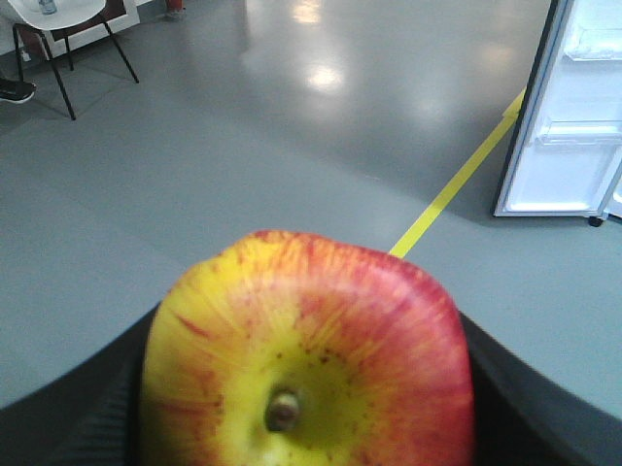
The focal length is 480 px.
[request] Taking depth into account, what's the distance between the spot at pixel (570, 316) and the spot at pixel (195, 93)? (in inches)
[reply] About 83.7 inches.
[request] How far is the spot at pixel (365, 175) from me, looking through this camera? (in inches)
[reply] 81.4 inches from the camera.
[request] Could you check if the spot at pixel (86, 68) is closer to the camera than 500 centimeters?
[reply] Yep
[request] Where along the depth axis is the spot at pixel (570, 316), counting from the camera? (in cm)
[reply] Roughly 148.2 centimeters from the viewpoint.
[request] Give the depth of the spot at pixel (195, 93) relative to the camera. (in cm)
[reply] The depth is 269.3 centimeters.
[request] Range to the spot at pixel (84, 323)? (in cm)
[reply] I'd say 154.4 centimeters.
